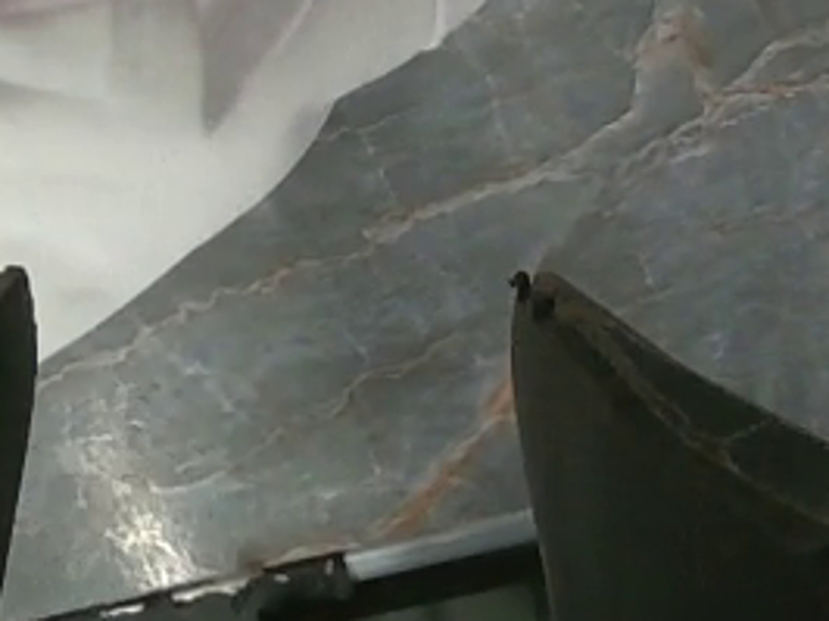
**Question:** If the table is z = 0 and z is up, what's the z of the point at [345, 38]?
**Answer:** 22 millimetres.

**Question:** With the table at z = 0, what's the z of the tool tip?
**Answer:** 89 millimetres.

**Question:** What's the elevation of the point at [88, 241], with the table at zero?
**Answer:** 17 millimetres.

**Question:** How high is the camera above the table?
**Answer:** 213 millimetres.

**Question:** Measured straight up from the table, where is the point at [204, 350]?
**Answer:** 0 millimetres.

